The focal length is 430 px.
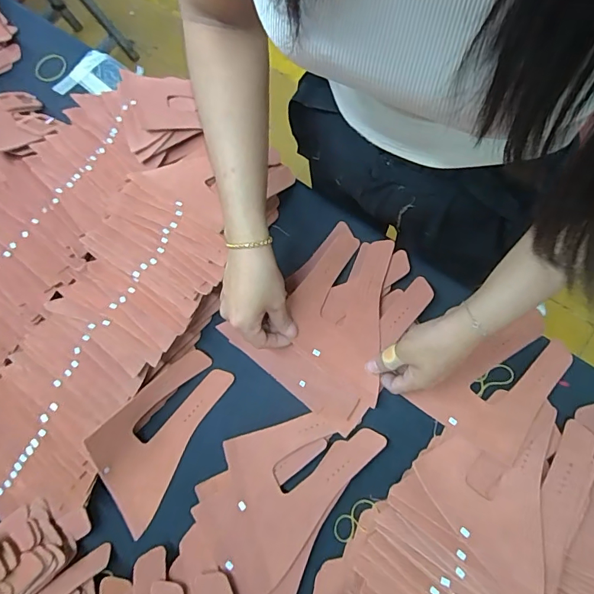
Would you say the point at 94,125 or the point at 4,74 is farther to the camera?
the point at 4,74

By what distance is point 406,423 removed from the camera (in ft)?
1.537

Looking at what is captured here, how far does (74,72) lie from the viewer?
66.4 centimetres

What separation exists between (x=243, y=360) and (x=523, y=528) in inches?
12.75

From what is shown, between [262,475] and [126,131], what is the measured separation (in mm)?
461

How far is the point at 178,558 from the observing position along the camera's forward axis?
0.461 meters

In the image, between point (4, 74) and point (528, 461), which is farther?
point (4, 74)

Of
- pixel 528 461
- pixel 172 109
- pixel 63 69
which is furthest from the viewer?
pixel 63 69

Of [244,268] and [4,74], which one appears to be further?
[4,74]

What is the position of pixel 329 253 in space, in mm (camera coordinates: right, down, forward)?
(40, -54, 525)

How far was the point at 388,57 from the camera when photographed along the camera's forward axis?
23.5cm

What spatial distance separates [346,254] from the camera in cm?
52.5

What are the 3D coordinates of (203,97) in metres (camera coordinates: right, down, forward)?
(-0.086, -0.185, 0.397)

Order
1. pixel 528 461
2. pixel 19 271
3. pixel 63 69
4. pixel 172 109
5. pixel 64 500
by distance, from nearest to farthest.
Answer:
pixel 528 461 → pixel 64 500 → pixel 19 271 → pixel 172 109 → pixel 63 69

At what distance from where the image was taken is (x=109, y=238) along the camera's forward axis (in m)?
0.532

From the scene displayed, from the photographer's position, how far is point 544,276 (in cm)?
34.2

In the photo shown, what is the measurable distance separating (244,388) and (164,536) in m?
0.169

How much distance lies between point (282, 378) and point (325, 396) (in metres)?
0.053

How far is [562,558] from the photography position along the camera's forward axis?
36.9 cm

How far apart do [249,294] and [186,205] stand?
0.160 m

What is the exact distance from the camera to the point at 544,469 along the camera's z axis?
1.366ft

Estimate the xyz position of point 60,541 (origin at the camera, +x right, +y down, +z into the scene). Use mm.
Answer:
(-241, 249, 469)

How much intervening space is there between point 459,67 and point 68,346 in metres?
0.472
